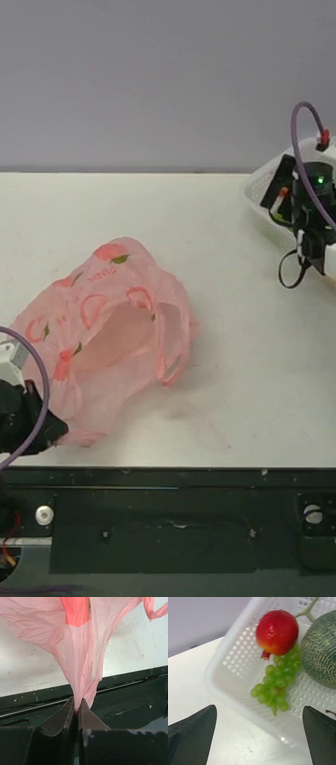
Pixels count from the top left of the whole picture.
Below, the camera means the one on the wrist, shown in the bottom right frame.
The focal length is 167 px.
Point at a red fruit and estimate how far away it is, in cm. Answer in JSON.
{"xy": [277, 631], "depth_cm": 25.7}
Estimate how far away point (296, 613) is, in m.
0.345
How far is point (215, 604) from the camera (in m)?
0.330
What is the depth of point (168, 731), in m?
0.087
